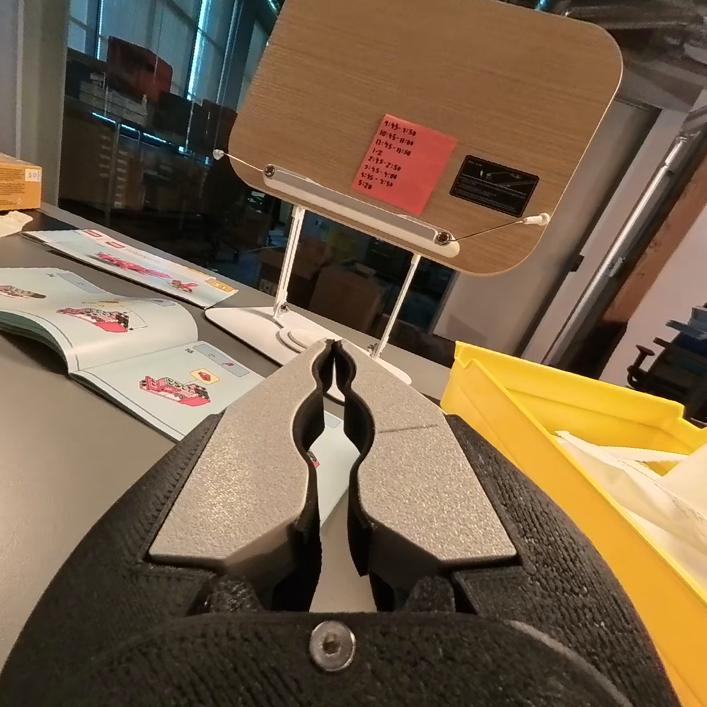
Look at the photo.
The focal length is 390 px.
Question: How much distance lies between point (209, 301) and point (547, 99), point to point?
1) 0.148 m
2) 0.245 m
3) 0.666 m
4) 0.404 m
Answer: 4)

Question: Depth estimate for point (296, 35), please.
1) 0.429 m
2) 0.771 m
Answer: 1)

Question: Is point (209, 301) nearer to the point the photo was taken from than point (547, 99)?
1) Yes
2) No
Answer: 2)

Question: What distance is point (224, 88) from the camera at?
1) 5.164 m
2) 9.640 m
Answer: 1)

